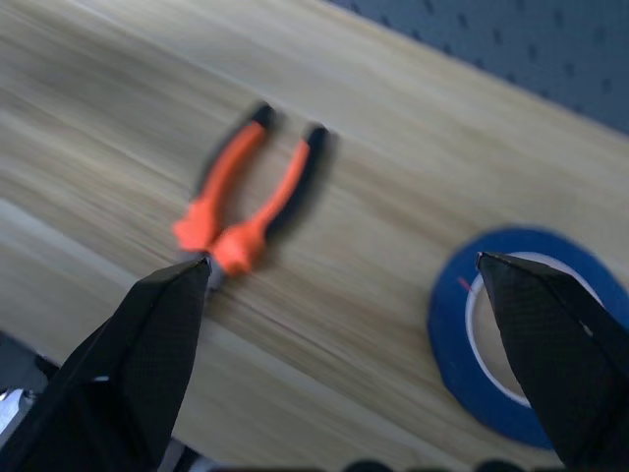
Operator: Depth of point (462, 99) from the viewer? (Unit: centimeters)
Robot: Roughly 26 cm.
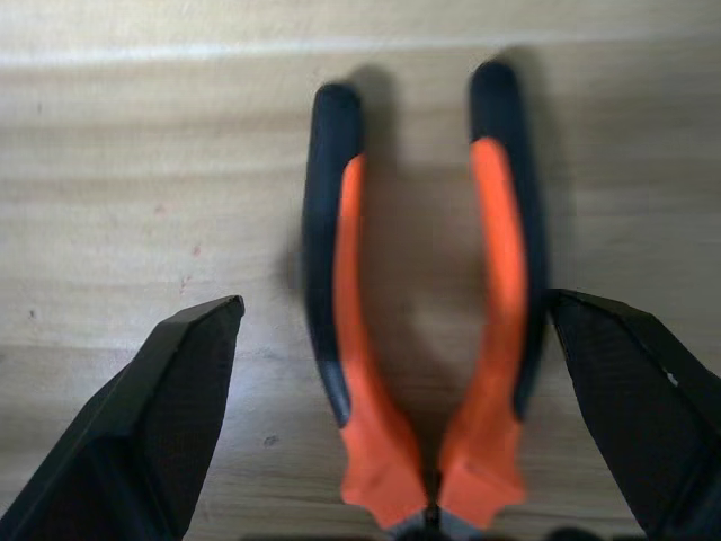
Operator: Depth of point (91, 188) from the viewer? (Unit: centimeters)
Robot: Roughly 12 cm.
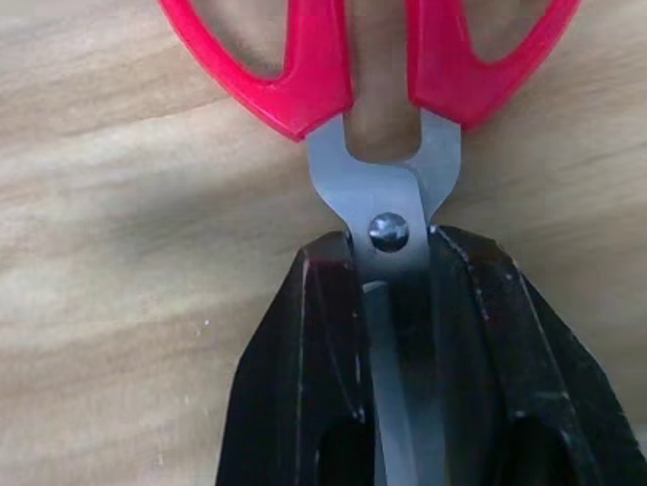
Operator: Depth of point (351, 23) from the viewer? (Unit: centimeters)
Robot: Roughly 11 cm.
